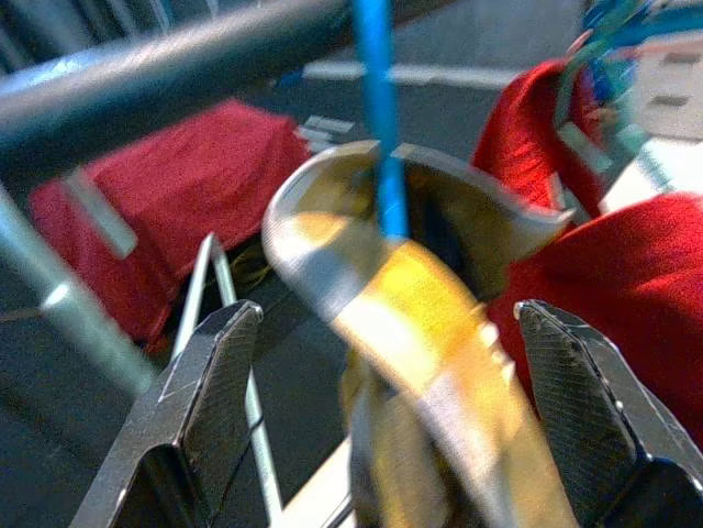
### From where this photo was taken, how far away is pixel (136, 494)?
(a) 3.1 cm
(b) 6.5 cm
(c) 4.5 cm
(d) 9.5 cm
b

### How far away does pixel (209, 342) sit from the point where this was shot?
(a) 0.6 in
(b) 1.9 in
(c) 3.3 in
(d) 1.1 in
c

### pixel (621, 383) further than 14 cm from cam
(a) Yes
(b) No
b

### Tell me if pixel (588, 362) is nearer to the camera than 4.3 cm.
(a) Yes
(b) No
b

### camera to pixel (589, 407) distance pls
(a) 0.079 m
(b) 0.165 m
a

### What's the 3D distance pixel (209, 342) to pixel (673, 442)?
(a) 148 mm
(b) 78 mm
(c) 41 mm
b

